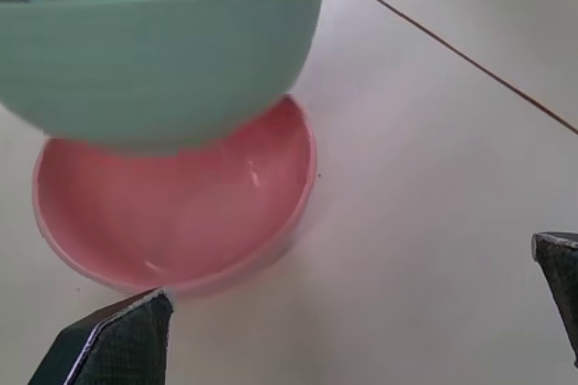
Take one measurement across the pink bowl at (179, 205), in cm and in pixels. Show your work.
Physical size: about 12.4 cm
Edges: (41, 231), (312, 182)
Size in pixels = sqrt((312 - 41)^2 + (231 - 182)^2) = 275 px
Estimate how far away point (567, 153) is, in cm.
31.3
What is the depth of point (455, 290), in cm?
27.3
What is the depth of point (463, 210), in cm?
29.6
